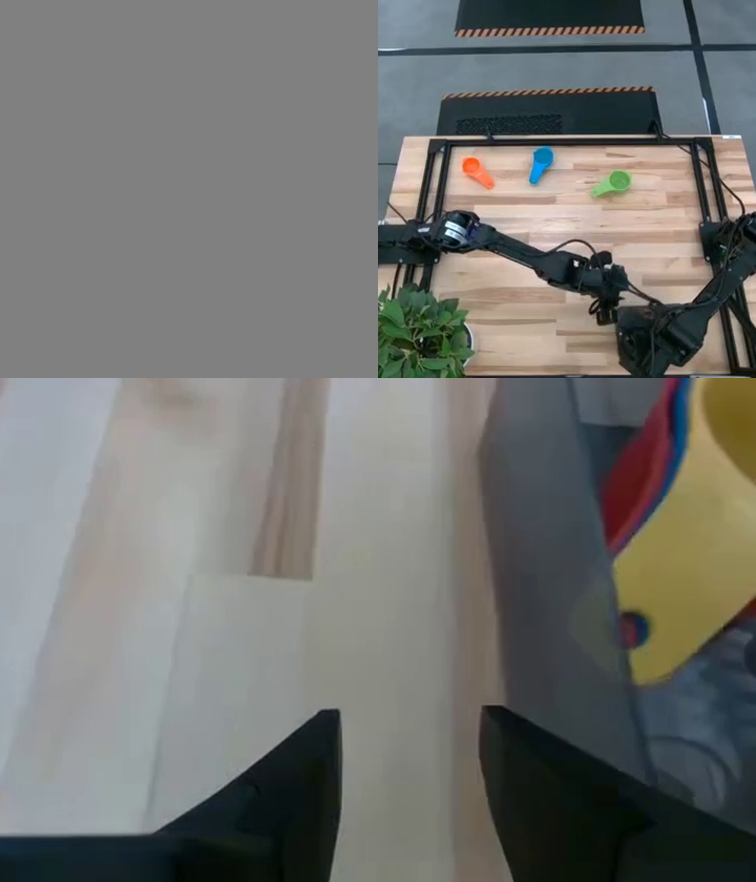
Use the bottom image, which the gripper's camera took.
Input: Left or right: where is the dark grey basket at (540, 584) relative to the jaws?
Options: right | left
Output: right
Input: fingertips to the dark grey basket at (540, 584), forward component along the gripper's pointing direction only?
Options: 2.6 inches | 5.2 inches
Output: 2.6 inches
